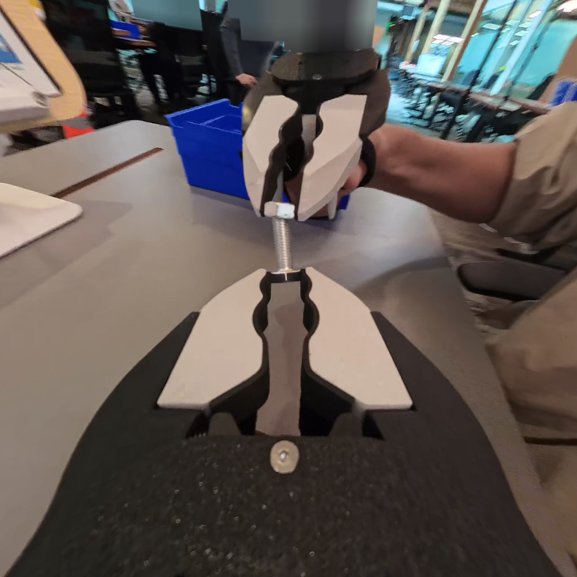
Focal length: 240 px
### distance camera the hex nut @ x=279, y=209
12.4 cm.

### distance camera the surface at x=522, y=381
25.4 cm.

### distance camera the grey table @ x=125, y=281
26.3 cm.

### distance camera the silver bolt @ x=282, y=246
12.8 cm.

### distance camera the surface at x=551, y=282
41.7 cm.

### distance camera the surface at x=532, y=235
30.9 cm.

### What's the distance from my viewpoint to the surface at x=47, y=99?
23.9 cm.

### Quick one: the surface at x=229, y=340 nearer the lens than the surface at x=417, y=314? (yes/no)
Yes.

